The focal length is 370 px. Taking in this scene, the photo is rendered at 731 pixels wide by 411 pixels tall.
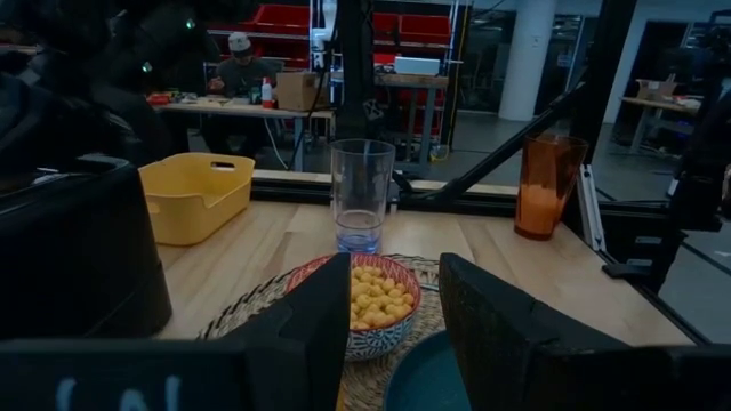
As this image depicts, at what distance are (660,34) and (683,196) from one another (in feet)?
16.499

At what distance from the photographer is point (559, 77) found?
4.719m

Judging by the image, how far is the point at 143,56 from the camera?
0.306m

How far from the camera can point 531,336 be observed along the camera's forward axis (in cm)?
6.1

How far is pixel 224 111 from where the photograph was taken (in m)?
2.572

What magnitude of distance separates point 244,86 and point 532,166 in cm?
276.1

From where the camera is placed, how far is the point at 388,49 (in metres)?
3.524

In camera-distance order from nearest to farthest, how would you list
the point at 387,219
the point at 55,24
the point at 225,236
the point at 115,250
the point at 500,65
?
the point at 55,24, the point at 115,250, the point at 225,236, the point at 387,219, the point at 500,65

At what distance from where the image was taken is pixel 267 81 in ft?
8.490

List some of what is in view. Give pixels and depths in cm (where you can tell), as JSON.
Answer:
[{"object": "orange tumbler", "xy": [545, 185], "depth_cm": 56.2}, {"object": "small cereal bowl", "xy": [368, 307], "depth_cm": 30.4}, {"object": "yellow bin", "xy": [195, 194]}, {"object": "clear glass", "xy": [362, 194]}]

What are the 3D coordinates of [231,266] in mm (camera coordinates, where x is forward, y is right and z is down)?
(465, -172, 73)

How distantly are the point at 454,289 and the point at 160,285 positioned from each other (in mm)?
345

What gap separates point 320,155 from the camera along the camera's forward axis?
10.981 feet

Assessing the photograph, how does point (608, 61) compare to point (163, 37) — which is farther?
point (608, 61)

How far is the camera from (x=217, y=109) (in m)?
2.576

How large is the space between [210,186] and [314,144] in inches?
115.23

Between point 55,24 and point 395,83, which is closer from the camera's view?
point 55,24

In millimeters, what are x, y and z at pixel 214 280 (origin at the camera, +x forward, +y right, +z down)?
(433, -181, 84)
